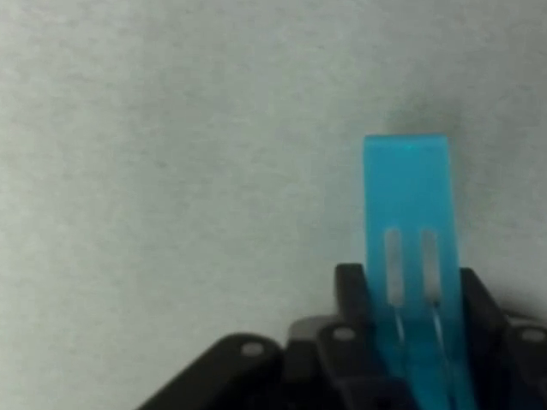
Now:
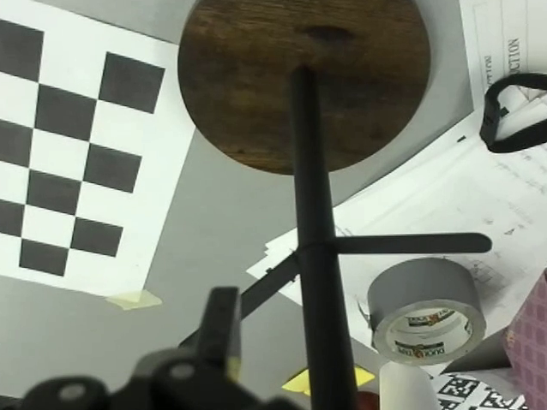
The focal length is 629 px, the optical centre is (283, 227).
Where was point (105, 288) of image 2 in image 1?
out of view
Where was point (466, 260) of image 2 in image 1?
out of view
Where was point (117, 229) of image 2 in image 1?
out of view
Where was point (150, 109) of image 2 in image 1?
out of view
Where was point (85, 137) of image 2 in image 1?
out of view
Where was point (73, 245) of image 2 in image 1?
out of view
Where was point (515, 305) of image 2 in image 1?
out of view
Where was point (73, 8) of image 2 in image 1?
out of view
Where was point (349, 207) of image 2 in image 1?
out of view
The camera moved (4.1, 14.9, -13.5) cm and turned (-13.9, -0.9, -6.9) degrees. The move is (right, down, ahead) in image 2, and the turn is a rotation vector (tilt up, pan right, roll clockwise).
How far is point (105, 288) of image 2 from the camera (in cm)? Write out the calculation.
In image 1: out of view, so can't triangulate
Depth by eye ≈ 58.4 cm
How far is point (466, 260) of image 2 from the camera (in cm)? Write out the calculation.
In image 1: out of view, so can't triangulate
Depth by eye ≈ 56.9 cm
